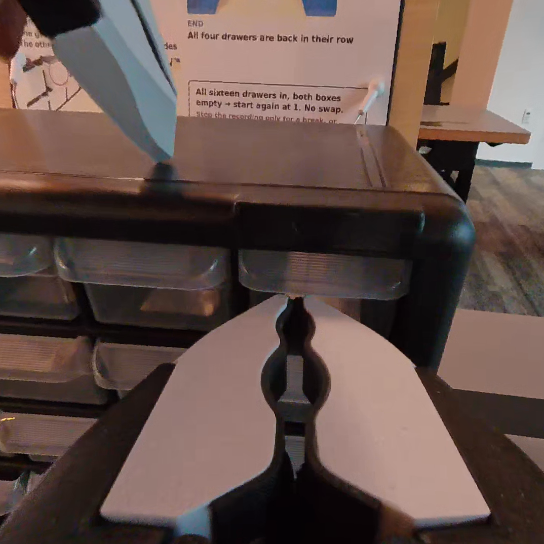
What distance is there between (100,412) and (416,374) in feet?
0.496

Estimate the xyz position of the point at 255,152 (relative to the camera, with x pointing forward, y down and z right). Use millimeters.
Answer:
(168, -45, -6)

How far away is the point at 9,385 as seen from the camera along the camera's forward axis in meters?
0.186

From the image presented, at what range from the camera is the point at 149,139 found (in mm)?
137

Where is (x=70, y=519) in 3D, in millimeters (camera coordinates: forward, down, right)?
(61, 39, -31)

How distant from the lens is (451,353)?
1.297 ft

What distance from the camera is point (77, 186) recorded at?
0.130m

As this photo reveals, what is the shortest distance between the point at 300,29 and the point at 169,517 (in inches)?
11.97

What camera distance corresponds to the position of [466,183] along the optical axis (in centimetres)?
172.9

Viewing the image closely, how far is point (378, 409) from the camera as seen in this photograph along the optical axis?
80 mm

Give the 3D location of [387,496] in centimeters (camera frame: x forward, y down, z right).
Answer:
(6.2, 3.7, 1.9)

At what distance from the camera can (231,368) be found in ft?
0.306

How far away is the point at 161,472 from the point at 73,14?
0.320 ft

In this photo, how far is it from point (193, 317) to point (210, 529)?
0.097m

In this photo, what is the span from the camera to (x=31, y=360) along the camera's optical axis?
0.163m

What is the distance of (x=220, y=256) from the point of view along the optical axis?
0.131 metres
